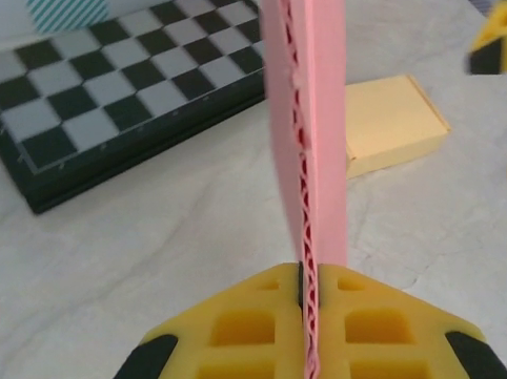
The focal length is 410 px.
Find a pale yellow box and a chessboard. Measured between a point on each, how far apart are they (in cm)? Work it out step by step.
Pale yellow box: pixel (394, 126), depth: about 50.1 cm
Chessboard: pixel (77, 105), depth: about 42.3 cm
Gap in the image plane: about 34.4 cm
Depth gap = 50.1 - 42.3 = 7.8 cm
Distance = sqrt(gap in the image plane^2 + depth gap^2) = sqrt(34.4^2 + 7.8^2) = 35.3 cm
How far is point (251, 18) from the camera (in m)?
0.563
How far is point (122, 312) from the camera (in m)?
0.357
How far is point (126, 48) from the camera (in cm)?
48.2
